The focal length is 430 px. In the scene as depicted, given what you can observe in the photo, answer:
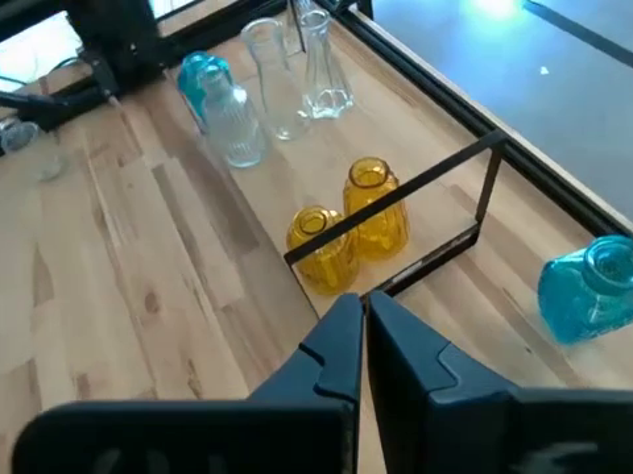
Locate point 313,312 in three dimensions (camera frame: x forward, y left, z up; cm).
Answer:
(48.5, 0.4, -8.6)

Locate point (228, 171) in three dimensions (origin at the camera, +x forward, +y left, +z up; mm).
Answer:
(625, 128, 95)

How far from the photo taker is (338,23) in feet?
2.50

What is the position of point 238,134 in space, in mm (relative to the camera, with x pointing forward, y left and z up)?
(521, 95, 125)

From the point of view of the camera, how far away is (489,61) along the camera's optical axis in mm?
1871

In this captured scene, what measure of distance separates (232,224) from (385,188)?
267 millimetres

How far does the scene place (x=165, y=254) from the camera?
568 mm

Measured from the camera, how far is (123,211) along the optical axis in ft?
2.05

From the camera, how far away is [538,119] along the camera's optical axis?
164.5 cm

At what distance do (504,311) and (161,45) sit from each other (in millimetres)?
730

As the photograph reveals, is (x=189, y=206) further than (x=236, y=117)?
Yes

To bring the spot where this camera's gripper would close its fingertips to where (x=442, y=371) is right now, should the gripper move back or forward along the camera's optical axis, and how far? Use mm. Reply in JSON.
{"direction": "back", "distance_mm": 44}

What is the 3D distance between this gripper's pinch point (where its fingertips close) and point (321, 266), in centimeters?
28.0

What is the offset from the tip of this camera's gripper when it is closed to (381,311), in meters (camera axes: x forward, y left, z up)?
(-0.019, -0.002, 0.003)

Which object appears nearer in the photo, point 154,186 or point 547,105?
point 154,186

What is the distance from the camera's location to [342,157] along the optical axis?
53.9 cm

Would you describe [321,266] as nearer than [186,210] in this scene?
Yes

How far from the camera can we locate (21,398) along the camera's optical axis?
50.0cm

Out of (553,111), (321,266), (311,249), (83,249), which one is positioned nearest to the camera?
(311,249)

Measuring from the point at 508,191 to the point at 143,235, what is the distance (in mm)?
483

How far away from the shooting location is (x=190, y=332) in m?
0.50

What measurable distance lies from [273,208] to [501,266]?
26.9 cm

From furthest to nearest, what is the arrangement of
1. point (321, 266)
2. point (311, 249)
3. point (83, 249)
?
point (83, 249) > point (321, 266) > point (311, 249)

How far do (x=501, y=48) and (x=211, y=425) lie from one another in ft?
7.27

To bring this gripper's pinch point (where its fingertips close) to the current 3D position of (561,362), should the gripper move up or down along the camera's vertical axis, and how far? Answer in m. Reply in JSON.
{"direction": "down", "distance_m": 0.104}

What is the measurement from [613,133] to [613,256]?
154.1 centimetres

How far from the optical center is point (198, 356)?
48.6 centimetres
